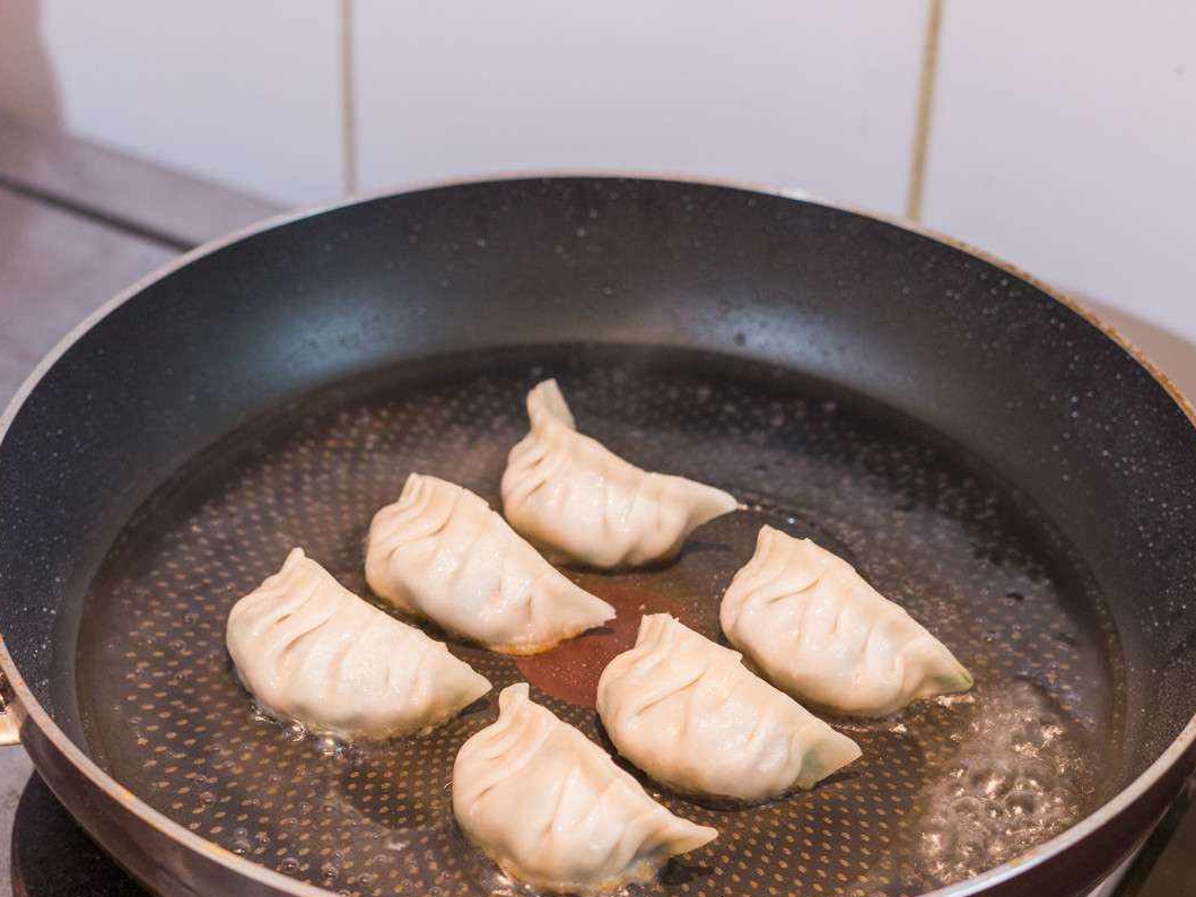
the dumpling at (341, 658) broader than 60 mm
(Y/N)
N
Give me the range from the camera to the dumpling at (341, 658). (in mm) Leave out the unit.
653
